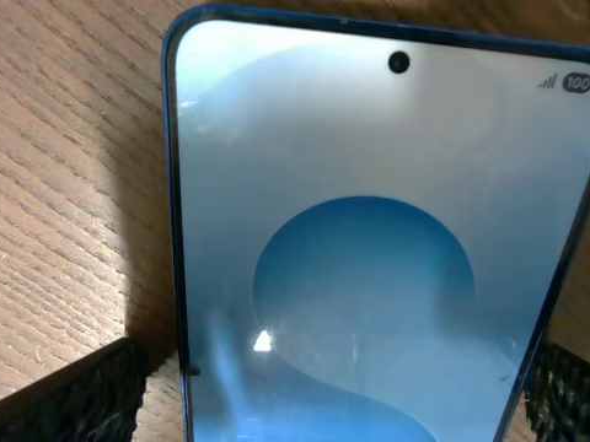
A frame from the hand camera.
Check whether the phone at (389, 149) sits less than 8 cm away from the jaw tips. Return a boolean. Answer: true
